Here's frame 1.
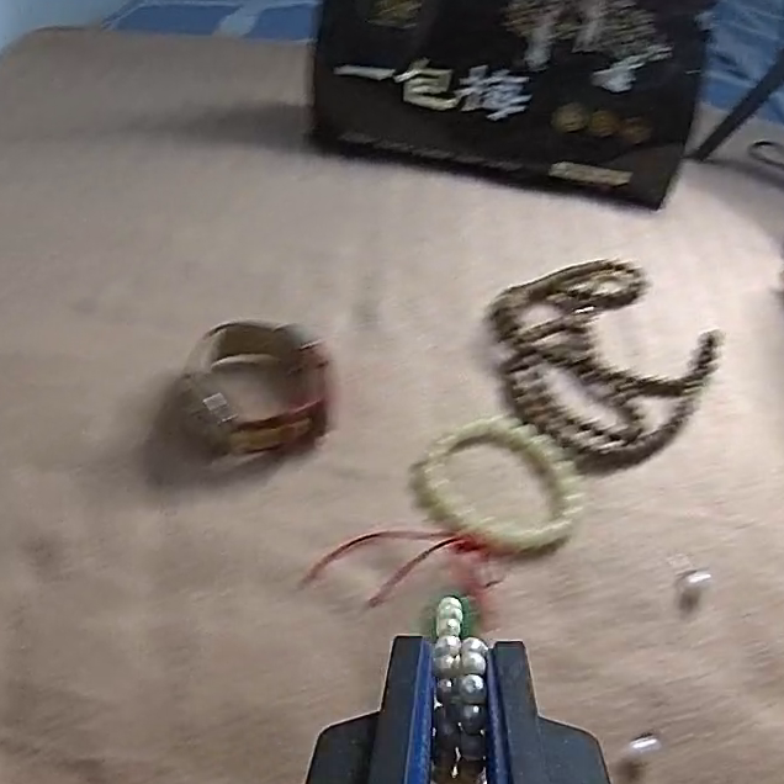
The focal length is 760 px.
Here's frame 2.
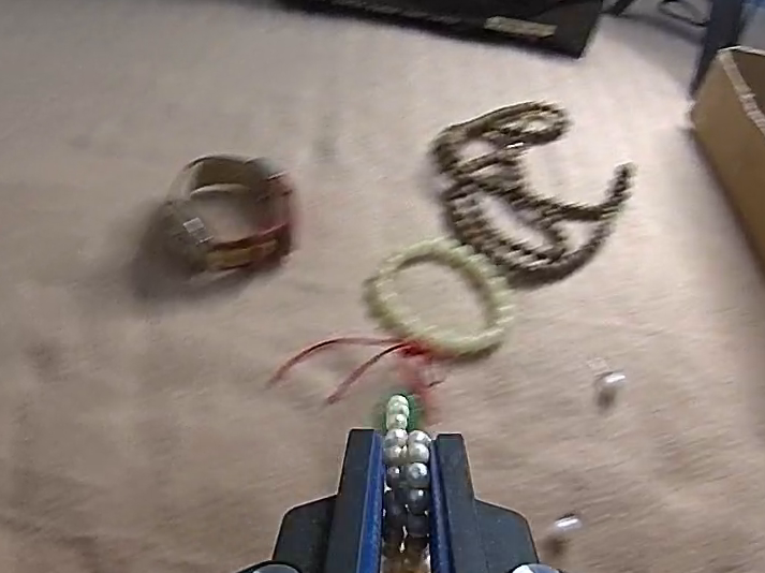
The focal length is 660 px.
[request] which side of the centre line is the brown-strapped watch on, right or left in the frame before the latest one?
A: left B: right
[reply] A: left
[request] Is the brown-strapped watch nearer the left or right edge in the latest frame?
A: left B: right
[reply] A: left
